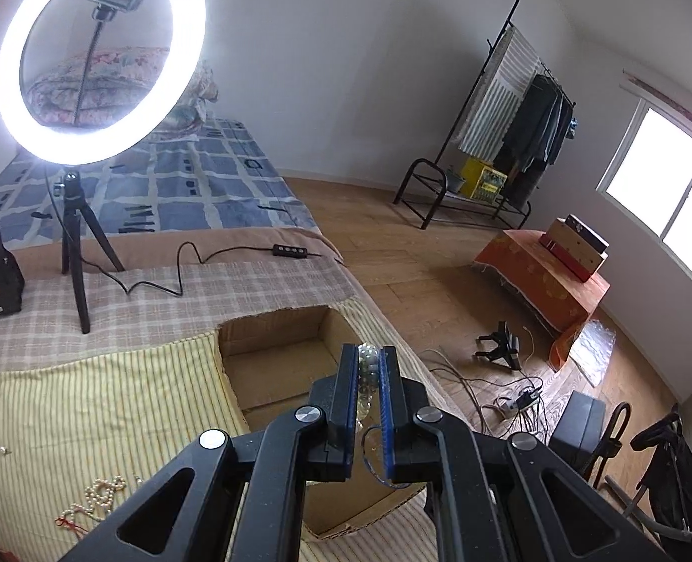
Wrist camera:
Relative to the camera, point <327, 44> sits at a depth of 1.26m.
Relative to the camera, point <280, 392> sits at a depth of 0.35m.
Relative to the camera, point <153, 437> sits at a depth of 0.25m.
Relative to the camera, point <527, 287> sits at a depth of 1.40m.
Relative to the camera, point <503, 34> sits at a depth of 1.21m.
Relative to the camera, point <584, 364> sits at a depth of 1.30m.
